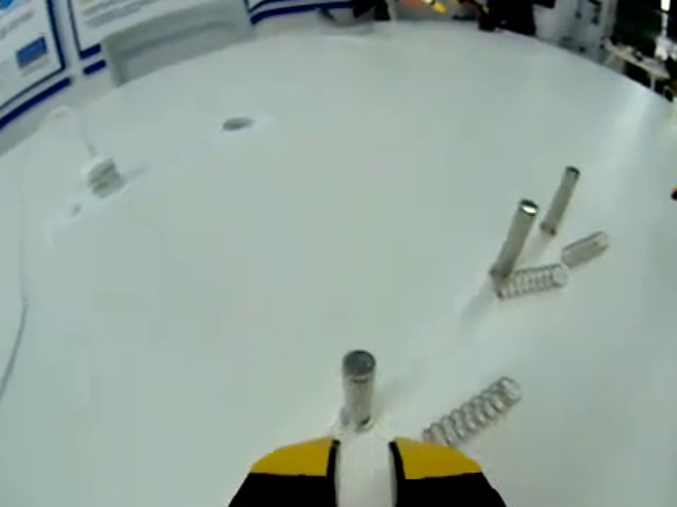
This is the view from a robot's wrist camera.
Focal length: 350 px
camera distance the spot at x=139, y=46 minus the spot at x=450, y=252: 17.7 inches.
depth of the spot at x=398, y=326: 7.4 inches.
more distant: the spot at x=183, y=211 or the spot at x=520, y=59: The spot at x=520, y=59.
range the spot at x=398, y=326 to the spot at x=450, y=252: 2.8 inches.
